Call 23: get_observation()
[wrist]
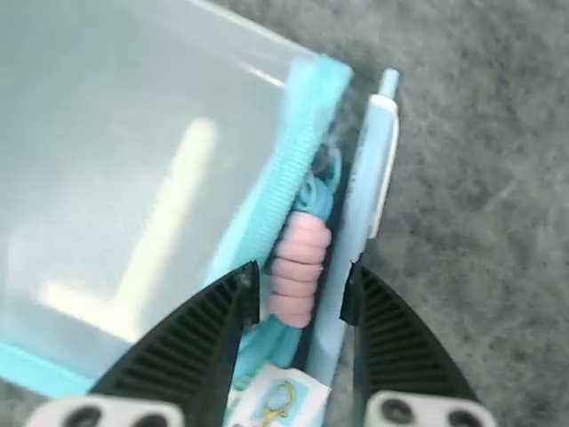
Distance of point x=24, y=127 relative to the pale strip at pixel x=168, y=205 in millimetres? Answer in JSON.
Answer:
{"result_mm": 56}
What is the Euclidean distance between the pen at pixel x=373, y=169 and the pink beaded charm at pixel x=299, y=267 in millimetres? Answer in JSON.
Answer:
{"result_mm": 43}
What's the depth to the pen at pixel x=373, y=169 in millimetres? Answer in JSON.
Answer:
{"result_mm": 141}
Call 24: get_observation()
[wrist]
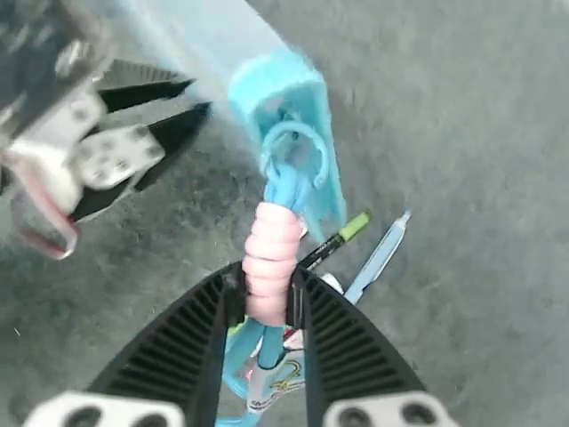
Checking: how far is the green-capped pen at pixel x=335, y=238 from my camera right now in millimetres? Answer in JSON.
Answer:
{"result_mm": 305}
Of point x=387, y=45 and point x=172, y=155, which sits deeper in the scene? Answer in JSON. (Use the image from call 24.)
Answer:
{"result": "point x=387, y=45"}
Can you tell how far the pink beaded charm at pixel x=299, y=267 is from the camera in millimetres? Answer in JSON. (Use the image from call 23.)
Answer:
{"result_mm": 135}
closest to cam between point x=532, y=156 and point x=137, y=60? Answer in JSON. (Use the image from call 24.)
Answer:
{"result": "point x=137, y=60"}
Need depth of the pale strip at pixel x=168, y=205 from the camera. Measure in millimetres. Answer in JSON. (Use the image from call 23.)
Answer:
{"result_mm": 143}
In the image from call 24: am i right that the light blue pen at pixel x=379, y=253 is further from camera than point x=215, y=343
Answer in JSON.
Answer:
{"result": true}
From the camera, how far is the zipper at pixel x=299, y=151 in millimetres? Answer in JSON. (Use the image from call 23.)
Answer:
{"result_mm": 130}
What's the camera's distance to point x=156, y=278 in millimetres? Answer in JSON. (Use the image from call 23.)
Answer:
{"result_mm": 145}
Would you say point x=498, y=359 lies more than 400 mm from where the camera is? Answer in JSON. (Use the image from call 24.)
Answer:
{"result": false}
